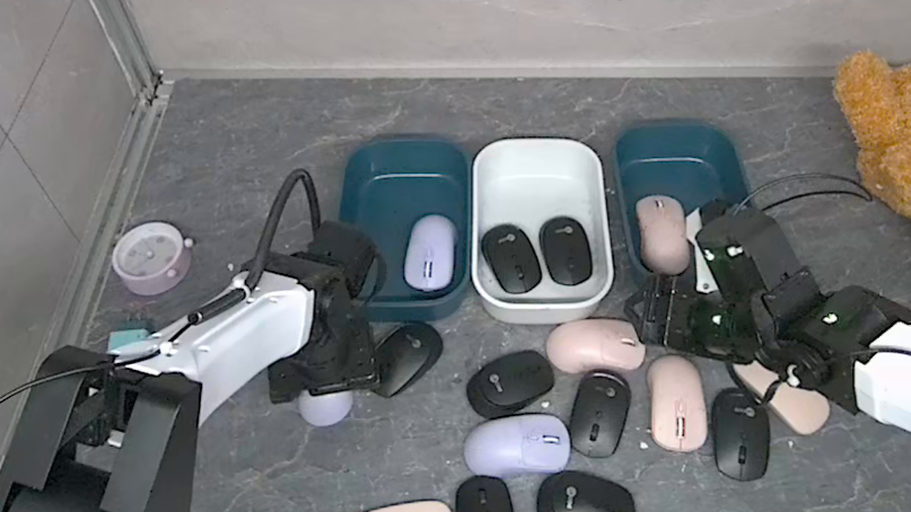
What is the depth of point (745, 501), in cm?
84.7
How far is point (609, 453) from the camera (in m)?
0.872
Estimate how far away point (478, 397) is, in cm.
89.4
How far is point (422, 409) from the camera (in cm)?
90.5
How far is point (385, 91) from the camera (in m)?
1.221
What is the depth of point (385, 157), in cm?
106.1
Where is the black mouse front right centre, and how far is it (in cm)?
(570, 502), 81.7 cm
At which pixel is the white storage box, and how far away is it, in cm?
(543, 221), 104.7 cm
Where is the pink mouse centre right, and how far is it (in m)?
(677, 402), 0.876 m
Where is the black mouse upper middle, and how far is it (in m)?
(502, 385), 0.895 m
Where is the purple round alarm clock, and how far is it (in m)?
(150, 257), 1.002 m
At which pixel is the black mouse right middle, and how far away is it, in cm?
(738, 416), 87.3 cm
